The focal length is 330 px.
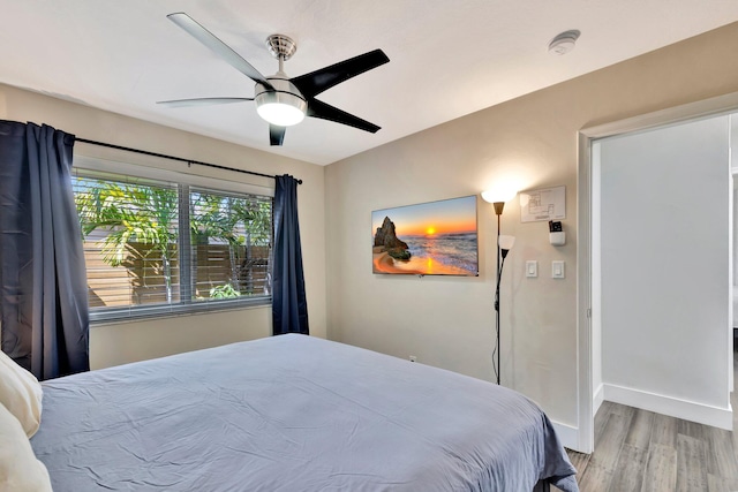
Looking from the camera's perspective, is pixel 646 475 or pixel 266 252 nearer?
pixel 646 475

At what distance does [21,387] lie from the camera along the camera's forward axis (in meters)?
1.18

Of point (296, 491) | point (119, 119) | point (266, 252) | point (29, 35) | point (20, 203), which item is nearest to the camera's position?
point (296, 491)

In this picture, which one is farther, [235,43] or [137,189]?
[137,189]

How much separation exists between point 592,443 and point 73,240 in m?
3.83

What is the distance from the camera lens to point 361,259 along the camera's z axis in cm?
365

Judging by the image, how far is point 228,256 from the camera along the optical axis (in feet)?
10.6

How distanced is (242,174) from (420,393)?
280cm

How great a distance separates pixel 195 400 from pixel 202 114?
2211 millimetres

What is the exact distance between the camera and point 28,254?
83.9 inches

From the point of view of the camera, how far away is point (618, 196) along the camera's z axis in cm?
307

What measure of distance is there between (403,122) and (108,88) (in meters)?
2.17

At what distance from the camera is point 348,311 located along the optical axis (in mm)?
3809

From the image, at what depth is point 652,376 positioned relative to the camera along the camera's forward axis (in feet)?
9.35

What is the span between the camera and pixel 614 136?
2.08 m

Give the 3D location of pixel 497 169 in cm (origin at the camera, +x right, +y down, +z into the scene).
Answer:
(102, -60, 257)

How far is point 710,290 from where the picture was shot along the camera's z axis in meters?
2.64

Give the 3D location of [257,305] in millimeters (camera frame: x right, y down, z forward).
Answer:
(-1161, 626, 3395)

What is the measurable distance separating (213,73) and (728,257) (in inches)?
159

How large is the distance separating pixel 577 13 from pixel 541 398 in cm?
236

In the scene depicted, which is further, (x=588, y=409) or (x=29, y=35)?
(x=588, y=409)

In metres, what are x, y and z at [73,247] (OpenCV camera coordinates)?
(-2.09, 0.01, 2.30)

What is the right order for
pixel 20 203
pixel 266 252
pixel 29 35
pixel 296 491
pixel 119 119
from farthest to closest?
pixel 266 252, pixel 119 119, pixel 20 203, pixel 29 35, pixel 296 491
